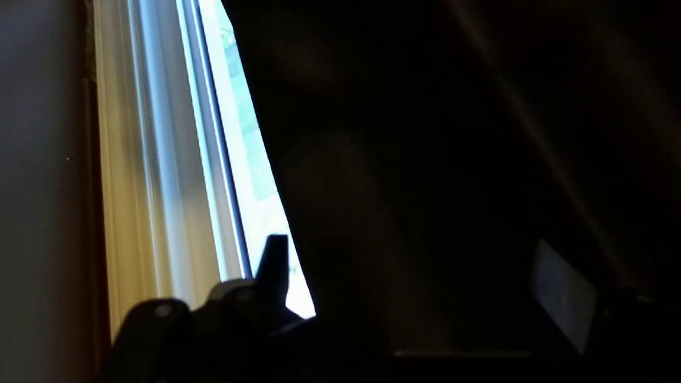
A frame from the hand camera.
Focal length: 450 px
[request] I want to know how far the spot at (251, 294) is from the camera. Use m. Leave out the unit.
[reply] 0.114
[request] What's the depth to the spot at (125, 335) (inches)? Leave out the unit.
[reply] 3.8
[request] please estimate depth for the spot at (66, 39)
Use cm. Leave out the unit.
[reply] 58.1
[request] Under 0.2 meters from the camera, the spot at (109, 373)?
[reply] yes
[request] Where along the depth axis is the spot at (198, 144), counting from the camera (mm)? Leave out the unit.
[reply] 532
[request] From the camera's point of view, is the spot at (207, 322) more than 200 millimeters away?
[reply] no
